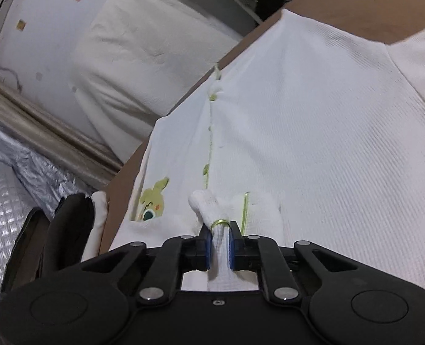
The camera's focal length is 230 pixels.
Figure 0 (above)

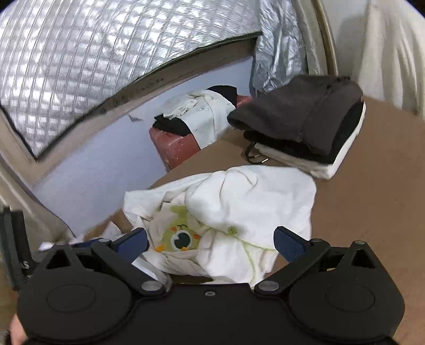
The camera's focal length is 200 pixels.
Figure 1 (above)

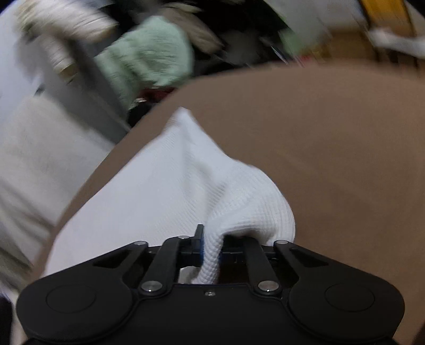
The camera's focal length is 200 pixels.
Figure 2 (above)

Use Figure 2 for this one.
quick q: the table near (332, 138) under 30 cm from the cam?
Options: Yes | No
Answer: Yes
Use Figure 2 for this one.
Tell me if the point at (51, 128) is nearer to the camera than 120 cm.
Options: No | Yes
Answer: Yes
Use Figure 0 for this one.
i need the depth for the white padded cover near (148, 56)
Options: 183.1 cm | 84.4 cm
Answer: 84.4 cm
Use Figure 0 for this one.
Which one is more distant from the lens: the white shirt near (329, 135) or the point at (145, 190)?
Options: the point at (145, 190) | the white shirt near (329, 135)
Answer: the point at (145, 190)
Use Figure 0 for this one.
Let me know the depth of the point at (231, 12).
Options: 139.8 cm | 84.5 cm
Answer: 84.5 cm
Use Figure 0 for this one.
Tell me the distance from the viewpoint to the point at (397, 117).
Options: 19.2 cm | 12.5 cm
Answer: 12.5 cm
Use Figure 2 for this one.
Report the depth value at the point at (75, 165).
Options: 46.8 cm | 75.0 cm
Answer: 75.0 cm
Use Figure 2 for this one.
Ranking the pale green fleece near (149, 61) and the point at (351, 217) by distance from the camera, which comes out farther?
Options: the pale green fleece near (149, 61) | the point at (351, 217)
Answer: the pale green fleece near (149, 61)
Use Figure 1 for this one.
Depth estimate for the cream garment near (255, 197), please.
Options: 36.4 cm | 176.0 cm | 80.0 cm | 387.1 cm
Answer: 36.4 cm
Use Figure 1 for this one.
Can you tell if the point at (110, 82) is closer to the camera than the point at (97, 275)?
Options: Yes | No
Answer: No
